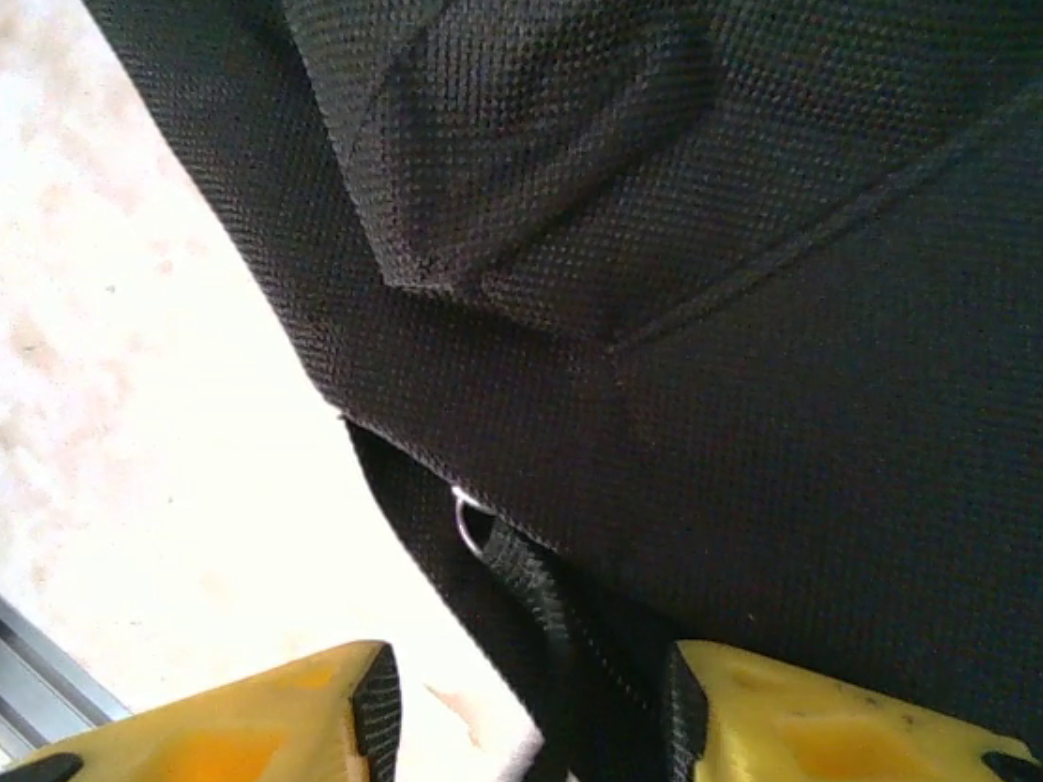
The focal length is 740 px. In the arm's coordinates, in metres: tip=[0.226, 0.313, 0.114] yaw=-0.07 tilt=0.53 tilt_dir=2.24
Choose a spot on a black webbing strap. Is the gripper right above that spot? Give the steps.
Black webbing strap: at (565, 651)
Going straight down, the gripper lands at: (545, 662)
Offset right in the image ≈ 0.003 m
Offset up in the image ≈ 0.001 m
Image right, in the arm's axes = (cos(yaw), sin(yaw)) = (cos(-0.07), sin(-0.07)) = (0.998, -0.070)
Image up, in the arm's axes = (-sin(yaw), cos(yaw)) = (0.070, 0.998)
Move = offset right × image right + offset up × image up = 0.003 × (0.998, -0.070) + 0.001 × (0.070, 0.998) = (0.003, 0.001) m
New position = tip + move = (0.226, 0.313) + (0.003, 0.001) = (0.229, 0.314) m
Distance to move = √(0.003² + 0.001²) = 0.003 m
Lined up (within 0.02 m)? 0.003 < 0.02, so yes
